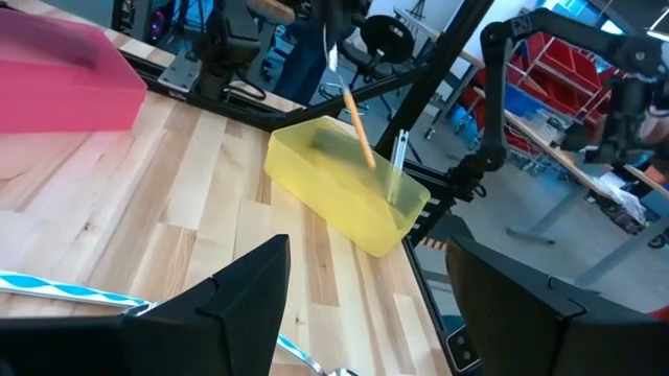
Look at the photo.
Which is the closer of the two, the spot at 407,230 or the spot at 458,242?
The spot at 458,242.
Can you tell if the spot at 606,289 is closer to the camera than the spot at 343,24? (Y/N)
N.
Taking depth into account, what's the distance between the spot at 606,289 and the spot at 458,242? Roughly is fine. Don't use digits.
Three hundred sixty-one centimetres.
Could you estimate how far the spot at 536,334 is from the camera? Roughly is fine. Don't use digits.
Six centimetres.
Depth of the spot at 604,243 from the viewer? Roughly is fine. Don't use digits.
Four hundred eleven centimetres.
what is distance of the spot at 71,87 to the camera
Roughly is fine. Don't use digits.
Thirty-eight centimetres.
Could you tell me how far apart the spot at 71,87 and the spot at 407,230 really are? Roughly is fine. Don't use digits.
Forty-five centimetres.
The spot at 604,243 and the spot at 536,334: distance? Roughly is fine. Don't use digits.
Five hundred twenty-one centimetres.
